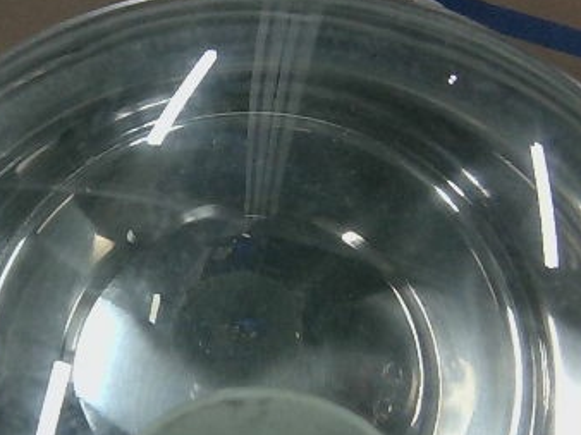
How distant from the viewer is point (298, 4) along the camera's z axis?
7.23 inches

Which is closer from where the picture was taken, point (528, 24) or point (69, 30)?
point (69, 30)

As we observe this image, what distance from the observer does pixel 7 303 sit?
208mm

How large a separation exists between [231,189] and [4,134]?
0.06 m

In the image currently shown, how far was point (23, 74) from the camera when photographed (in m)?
0.18

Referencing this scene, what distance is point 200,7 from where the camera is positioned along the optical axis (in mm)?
181

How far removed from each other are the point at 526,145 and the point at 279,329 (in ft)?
0.28

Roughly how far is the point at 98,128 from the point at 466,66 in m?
0.09

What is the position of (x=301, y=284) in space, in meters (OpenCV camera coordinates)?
(0.003, 0.019, 0.232)

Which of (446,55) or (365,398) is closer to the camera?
(446,55)

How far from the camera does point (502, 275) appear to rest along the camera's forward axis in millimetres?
223

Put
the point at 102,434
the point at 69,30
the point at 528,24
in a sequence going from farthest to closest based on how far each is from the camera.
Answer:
the point at 528,24 → the point at 102,434 → the point at 69,30

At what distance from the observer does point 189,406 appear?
16.6 centimetres

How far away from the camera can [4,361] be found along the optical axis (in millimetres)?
210

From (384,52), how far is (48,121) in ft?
0.27

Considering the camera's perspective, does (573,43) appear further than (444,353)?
Yes

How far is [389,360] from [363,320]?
1.5 cm

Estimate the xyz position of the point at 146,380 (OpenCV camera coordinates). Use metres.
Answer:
(-0.041, 0.047, 0.224)

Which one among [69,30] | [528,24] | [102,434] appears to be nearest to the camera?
[69,30]

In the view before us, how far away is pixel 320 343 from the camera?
0.24 m

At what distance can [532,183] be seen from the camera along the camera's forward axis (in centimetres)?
20.4

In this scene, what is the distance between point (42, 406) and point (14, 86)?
0.09 m

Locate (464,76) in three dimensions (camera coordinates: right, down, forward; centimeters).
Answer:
(4.0, -3.3, 19.2)
